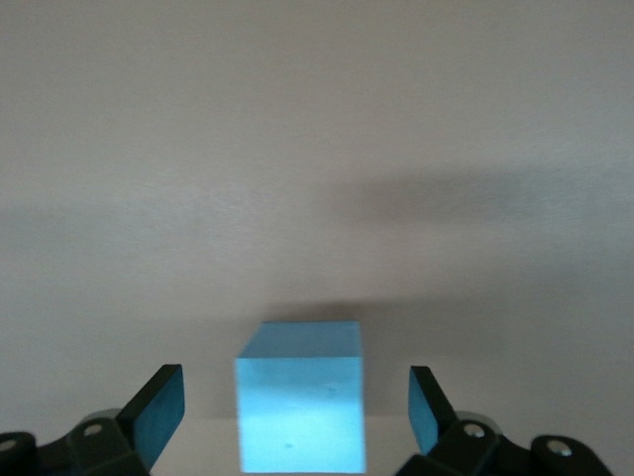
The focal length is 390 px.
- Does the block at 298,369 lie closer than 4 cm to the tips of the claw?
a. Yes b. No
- a
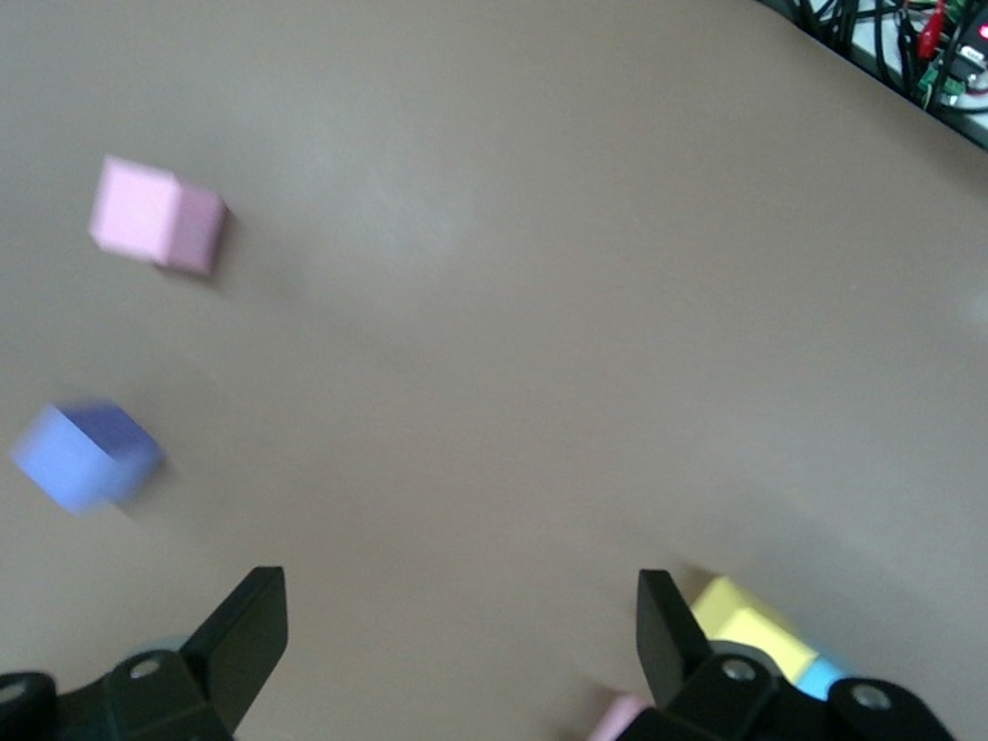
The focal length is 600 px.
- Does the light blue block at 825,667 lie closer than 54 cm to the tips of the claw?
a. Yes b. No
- a
